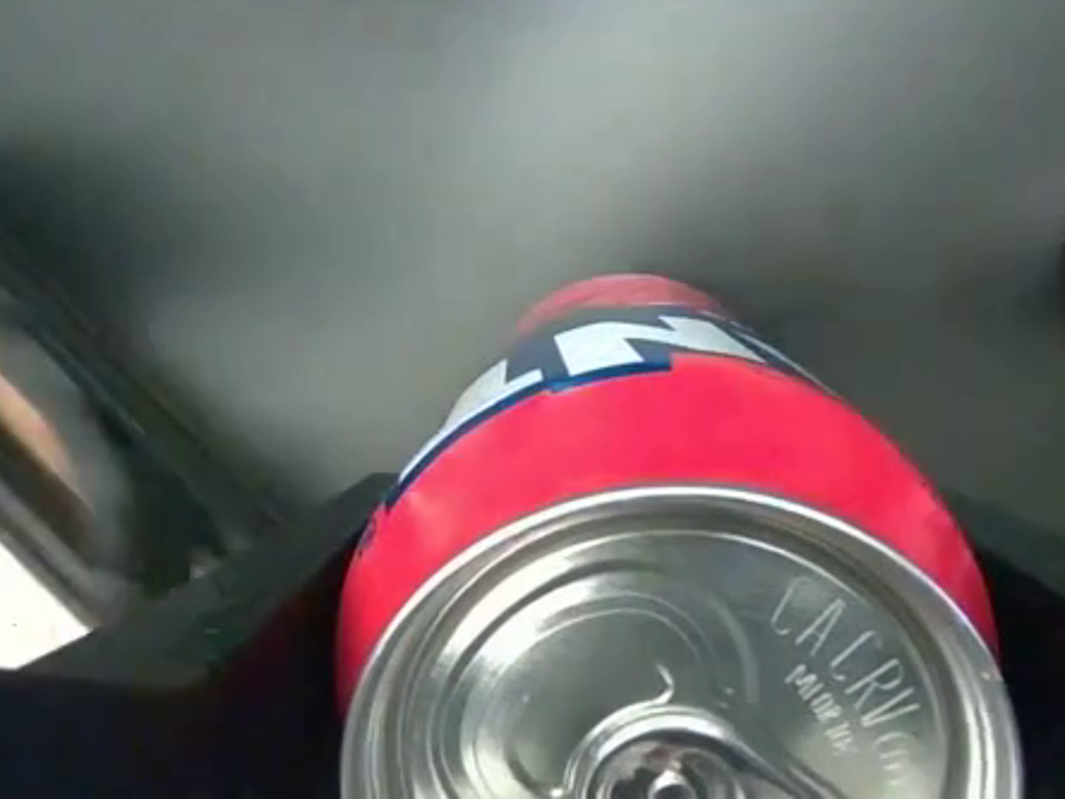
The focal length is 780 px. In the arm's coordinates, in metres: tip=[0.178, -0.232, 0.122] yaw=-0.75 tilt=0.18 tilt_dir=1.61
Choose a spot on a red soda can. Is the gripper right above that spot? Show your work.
Red soda can: at (653, 437)
Spot straight below the gripper: (632, 509)
Offset right in the image ≈ 0.004 m
Offset up in the image ≈ 0.023 m
Image right, in the arm's axes = (cos(yaw), sin(yaw)) = (cos(-0.75), sin(-0.75)) = (0.732, -0.682)
Image up, in the arm's axes = (-sin(yaw), cos(yaw)) = (0.682, 0.732)
Move = offset right × image right + offset up × image up = 0.004 × (0.732, -0.682) + 0.023 × (0.682, 0.732) = (0.019, 0.014) m
Target = tip + move = (0.178, -0.232) + (0.019, 0.014) = (0.197, -0.218) m
Length of the move = √(0.019² + 0.014²) = 0.024 m
Lined up (within 0.02 m)? 0.024 ≥ 0.02, so no
